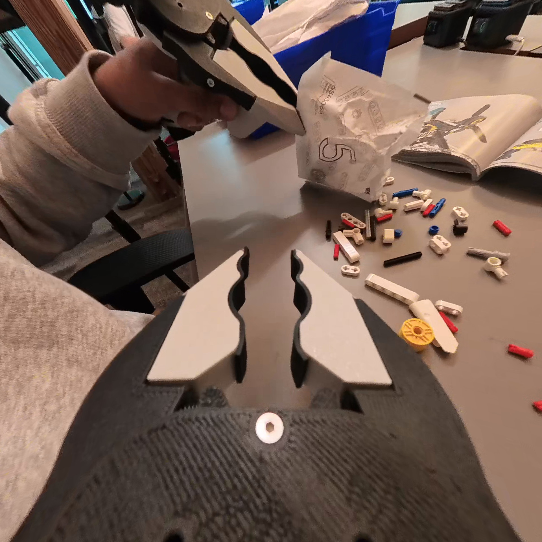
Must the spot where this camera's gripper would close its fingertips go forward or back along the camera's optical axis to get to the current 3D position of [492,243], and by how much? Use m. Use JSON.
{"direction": "forward", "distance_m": 0.034}

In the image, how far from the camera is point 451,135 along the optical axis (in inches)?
9.87

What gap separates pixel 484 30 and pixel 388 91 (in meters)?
0.469

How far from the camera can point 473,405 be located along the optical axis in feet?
0.427

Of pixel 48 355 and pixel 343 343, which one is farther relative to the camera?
pixel 48 355

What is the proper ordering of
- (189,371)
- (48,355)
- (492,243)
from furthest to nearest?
(492,243)
(48,355)
(189,371)

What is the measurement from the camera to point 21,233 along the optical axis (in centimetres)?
25.0

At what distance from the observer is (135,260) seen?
342mm

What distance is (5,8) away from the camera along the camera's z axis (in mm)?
354

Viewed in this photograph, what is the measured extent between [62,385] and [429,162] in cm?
38.3

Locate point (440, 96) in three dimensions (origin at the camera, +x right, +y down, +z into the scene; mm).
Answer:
(261, -269, 350)

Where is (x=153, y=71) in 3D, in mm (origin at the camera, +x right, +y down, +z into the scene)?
(-100, -170, 195)

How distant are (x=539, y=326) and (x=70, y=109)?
0.395 metres

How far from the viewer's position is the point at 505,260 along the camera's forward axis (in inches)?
6.77

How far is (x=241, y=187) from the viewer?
331 mm

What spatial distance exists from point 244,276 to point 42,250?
11.74 inches

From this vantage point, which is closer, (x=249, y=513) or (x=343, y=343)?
(x=249, y=513)

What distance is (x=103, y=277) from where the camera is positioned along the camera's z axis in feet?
1.091

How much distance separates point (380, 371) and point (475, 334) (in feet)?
0.443

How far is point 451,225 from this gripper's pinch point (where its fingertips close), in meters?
0.175

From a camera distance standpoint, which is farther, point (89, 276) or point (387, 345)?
point (89, 276)

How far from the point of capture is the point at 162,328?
0.079 m

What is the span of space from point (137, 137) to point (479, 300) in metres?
0.331

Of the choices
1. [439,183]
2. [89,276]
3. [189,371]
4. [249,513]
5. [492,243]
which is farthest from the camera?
[89,276]

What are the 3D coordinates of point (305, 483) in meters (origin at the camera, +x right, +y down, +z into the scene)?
(0.006, 0.039, 0.042)

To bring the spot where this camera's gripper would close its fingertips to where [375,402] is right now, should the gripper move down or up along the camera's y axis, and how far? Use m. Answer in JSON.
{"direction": "down", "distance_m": 0.048}

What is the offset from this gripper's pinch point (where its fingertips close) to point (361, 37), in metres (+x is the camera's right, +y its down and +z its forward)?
(0.143, -0.356, 0.208)
